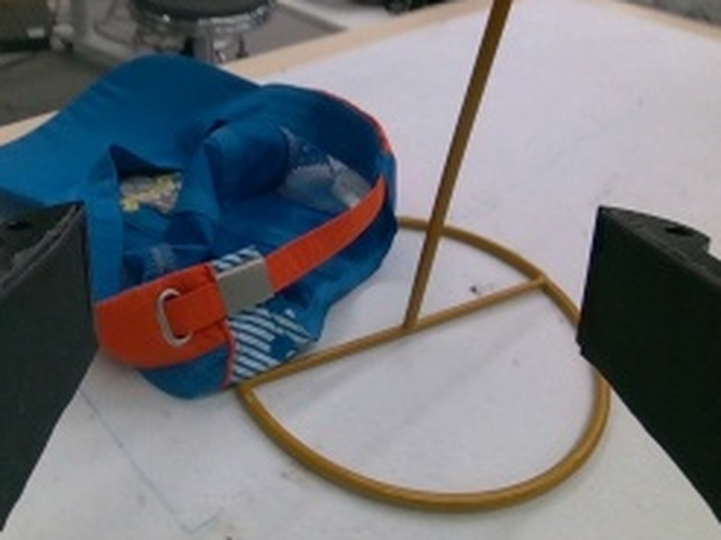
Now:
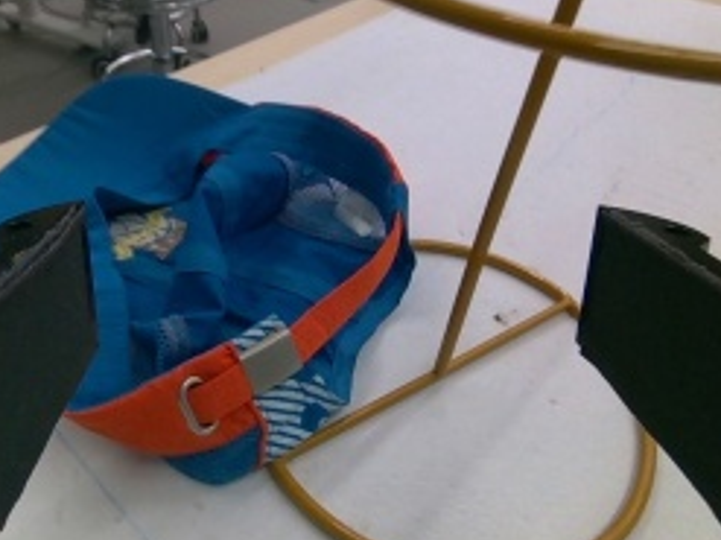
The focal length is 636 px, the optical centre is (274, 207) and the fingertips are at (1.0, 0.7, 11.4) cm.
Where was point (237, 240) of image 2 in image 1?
[236, 204]
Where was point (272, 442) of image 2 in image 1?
[240, 362]
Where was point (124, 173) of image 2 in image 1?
[139, 139]
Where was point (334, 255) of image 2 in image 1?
[324, 222]
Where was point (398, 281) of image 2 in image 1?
[379, 246]
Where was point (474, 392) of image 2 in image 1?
[440, 348]
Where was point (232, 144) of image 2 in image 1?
[239, 117]
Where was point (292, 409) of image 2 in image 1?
[262, 336]
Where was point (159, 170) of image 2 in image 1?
[172, 139]
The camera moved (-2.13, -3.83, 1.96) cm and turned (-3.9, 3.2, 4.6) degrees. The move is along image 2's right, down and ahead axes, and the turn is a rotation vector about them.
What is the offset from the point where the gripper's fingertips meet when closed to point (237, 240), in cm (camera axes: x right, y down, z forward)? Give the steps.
Match in image 1: (236, 204)
Lens distortion: small
Corrected for the turn = (236, 204) rotated by (3.9, -3.2, -4.6) degrees = (198, 165)
Shift in y = 165 - 240 = -75 px
Pixels from centre = 165 - 207 = -42 px
Depth = (focal length · move down - pixels from centre · move ahead) / shift = (636 · (-3.83) - (-42) · 1.96) / (-75) = (-2435.88 - (-82.32)) / (-75) = -2353.56 / (-75) = 31.4 cm
Right of the camera = (x - centre x) · depth / focal length = (237 - 274) · 31.4 / 636 = -1.8 cm
Down from the camera = (y - centre y) · depth / focal length = (240 - 207) · 31.4 / 636 = 1.6 cm
From the fingertips = (right, down, depth) - fingertips = (-1.8, 1.6, 31.4) - (1.0, 0.7, 11.4) = (-2.8, 0.9, 20.0) cm
Between the fingers? no
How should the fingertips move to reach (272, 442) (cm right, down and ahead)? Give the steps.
Match in image 1: (240, 362)
Lens distortion: small
Corrected for the turn = (240, 362) rotated by (3.9, -3.2, -4.6) degrees = (216, 321)
Shift in y = 321 - 442 = -121 px
Pixels from centre = 321 - 207 = 114 px
Depth = (focal length · move down - pixels from centre · move ahead) / shift = (636 · (-3.83) - 114 · 1.96) / (-121) = (-2435.88 - 223.44) / (-121) = -2659.32 / (-121) = 22.0 cm
Right of the camera = (x - centre x) · depth / focal length = (272 - 274) · 22.0 / 636 = -0.1 cm
Down from the camera = (y - centre y) · depth / focal length = (442 - 207) · 22.0 / 636 = 8.1 cm
From the fingertips = (right, down, depth) - fingertips = (-0.1, 8.1, 22.0) - (1.0, 0.7, 11.4) = (-1.1, 7.4, 10.6) cm
Between the fingers? no
